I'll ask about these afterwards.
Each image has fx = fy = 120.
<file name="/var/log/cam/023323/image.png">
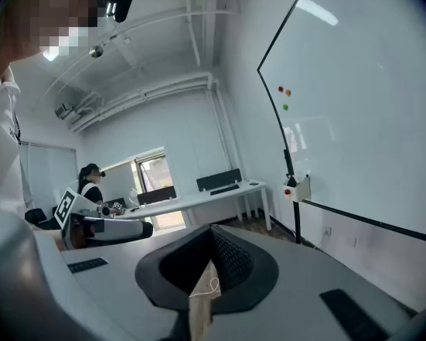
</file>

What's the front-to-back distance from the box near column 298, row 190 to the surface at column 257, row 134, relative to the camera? 1.12 m
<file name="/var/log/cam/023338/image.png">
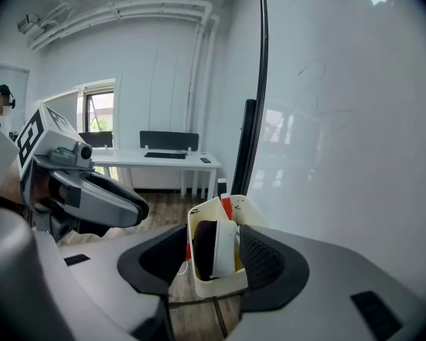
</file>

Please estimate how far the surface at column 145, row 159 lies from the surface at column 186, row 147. 0.63 m
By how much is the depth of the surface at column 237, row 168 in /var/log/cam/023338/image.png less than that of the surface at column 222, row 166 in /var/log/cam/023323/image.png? 2.00 m
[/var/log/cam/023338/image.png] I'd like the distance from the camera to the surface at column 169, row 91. 1.37 m
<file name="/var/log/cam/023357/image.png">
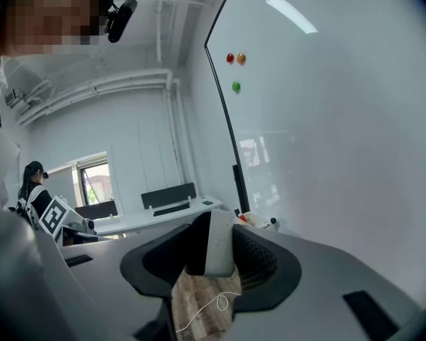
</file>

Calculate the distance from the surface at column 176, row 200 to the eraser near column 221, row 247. 1.76 m
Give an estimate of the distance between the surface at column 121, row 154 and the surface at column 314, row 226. 2.17 m
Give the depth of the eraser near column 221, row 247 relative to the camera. 0.09 m
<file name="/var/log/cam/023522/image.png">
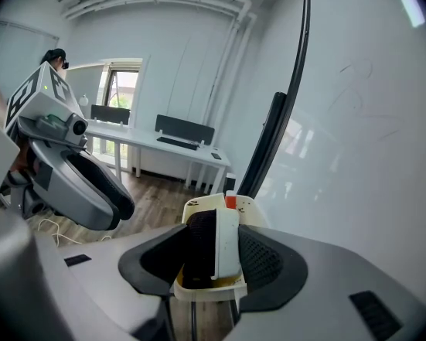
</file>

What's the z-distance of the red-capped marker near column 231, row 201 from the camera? 0.14 m
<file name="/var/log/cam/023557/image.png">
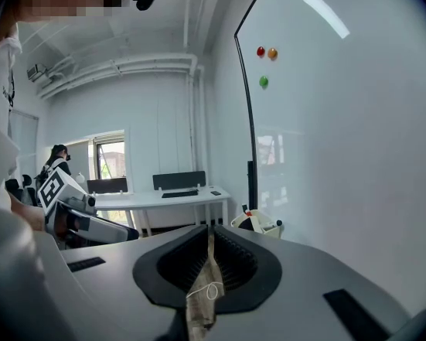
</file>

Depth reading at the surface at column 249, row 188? 0.40 m
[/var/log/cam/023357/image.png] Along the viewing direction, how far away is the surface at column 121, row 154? 1.55 m
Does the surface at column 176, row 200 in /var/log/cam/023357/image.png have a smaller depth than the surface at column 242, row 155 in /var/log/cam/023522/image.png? No
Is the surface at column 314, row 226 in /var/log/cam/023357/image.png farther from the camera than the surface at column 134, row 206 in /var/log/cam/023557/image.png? No
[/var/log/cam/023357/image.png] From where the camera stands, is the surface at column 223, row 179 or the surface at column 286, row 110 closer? The surface at column 286, row 110
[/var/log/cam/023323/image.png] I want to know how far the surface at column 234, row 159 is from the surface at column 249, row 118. 0.82 m
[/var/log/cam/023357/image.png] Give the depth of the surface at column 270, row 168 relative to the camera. 0.26 m
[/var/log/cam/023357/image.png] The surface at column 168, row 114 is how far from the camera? 1.84 m
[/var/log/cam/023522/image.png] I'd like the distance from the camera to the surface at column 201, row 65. 1.26 m
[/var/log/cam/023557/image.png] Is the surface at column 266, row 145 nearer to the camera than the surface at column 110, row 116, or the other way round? The surface at column 266, row 145
